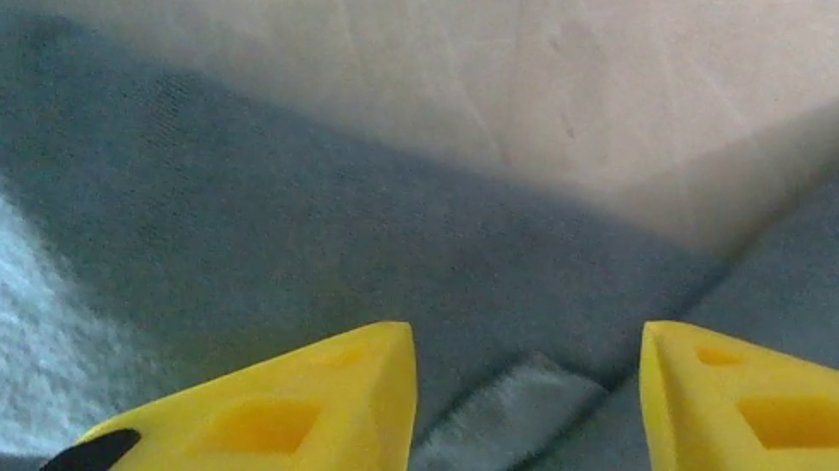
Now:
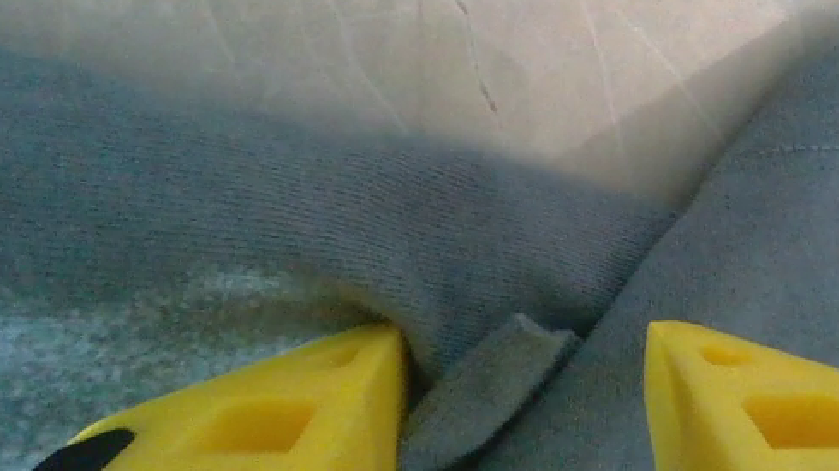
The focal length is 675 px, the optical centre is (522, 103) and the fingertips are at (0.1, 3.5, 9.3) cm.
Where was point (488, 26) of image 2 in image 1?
[575, 63]
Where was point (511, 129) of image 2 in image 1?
[585, 155]
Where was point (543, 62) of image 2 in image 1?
[620, 100]
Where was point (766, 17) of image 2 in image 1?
out of view
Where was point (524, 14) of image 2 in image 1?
[608, 57]
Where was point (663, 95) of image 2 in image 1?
[730, 143]
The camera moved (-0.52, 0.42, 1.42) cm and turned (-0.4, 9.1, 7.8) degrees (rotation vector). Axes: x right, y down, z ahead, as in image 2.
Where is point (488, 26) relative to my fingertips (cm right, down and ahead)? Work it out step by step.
Same point in image 1: (575, 63)
Lens distortion: small
Without the rotation = (575, 63) rotated by (0.4, -9.1, -7.8) degrees = (462, 59)
Parallax in y = 59 - 26 = 33 px
Pixels from centre = 59 - 103 = -44 px
Depth = (focal length * move down - pixels from centre * move ahead) / parallax = (675 * 0.42 - (-44) * 1.42) / 33 = (283.5 - (-62.48)) / 33 = 345.98 / 33 = 10.5 cm
Right of the camera = (x - centre x) * depth / focal length = (488 - 522) * 10.5 / 675 = -0.5 cm
Down from the camera = (y - centre y) * depth / focal length = (26 - 103) * 10.5 / 675 = -1.2 cm
Offset = (right, down, depth) - fingertips = (-0.5, -1.2, 10.5) - (0.1, 3.5, 9.3) = (-0.6, -4.7, 1.2) cm
Between the fingers? no
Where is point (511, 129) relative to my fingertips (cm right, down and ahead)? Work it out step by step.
Same point in image 1: (585, 155)
Lens distortion: small
Without the rotation = (585, 155) rotated by (0.4, -9.1, -7.8) degrees = (484, 148)
Parallax in x = 484 - 511 = -27 px
Pixels from centre = 484 - 522 = -38 px
Depth = (focal length * move right - pixels from centre * move ahead) / parallax = (675 * (-0.52) - (-38) * 1.42) / (-27) = (-351 - (-53.96)) / (-27) = -297.04 / (-27) = 11.0 cm
Right of the camera = (x - centre x) * depth / focal length = (511 - 522) * 11.0 / 675 = -0.2 cm
Down from the camera = (y - centre y) * depth / focal length = (129 - 103) * 11.0 / 675 = 0.4 cm
Offset = (right, down, depth) - fingertips = (-0.2, 0.4, 11.0) - (0.1, 3.5, 9.3) = (-0.3, -3.1, 1.7) cm
Between the fingers? no
